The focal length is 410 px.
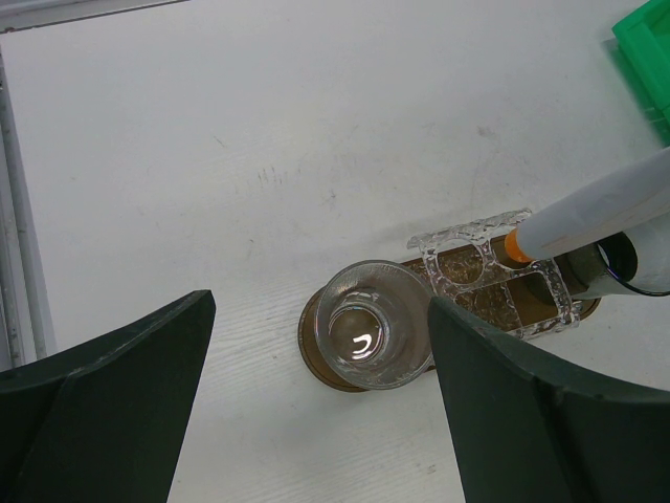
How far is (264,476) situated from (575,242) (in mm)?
306

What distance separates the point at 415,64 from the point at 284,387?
0.389 m

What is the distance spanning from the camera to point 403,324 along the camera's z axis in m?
0.308

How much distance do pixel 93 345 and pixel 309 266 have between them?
315 millimetres

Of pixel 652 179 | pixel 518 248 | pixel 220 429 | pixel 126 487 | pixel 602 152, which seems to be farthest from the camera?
pixel 602 152

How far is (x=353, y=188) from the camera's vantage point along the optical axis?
17.10 inches

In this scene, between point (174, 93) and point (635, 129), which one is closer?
point (174, 93)

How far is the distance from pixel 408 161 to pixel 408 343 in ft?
0.740

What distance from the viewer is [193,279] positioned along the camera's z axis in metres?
0.393

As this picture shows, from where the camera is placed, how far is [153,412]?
0.103m

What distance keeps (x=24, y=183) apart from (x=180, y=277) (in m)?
0.184

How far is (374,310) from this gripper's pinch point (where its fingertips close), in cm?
19.1

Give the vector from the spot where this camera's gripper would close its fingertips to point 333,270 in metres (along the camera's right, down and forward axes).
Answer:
(0.006, -0.003, 0.259)

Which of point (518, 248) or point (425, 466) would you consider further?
point (425, 466)

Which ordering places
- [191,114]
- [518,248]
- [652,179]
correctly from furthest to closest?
[191,114]
[518,248]
[652,179]

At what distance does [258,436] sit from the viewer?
0.363 metres

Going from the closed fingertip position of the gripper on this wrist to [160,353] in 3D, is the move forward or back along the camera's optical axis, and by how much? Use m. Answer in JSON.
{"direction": "back", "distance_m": 0.043}

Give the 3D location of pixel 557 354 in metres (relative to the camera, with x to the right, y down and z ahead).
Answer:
(0.224, 0.098, 0.407)

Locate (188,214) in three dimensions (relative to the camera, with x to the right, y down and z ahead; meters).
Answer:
(-0.143, -0.042, 0.410)

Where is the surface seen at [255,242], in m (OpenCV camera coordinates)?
(-0.076, -0.013, 0.409)

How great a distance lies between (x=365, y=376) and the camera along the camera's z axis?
0.913 feet

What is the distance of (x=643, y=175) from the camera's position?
193mm

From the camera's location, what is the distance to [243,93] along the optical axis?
45.2cm

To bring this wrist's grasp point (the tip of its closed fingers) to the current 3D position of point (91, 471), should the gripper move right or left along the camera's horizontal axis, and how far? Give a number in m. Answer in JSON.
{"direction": "left", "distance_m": 0.041}

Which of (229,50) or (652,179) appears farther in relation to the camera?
(229,50)

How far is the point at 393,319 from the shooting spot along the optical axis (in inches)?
12.61

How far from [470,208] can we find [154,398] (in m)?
0.399
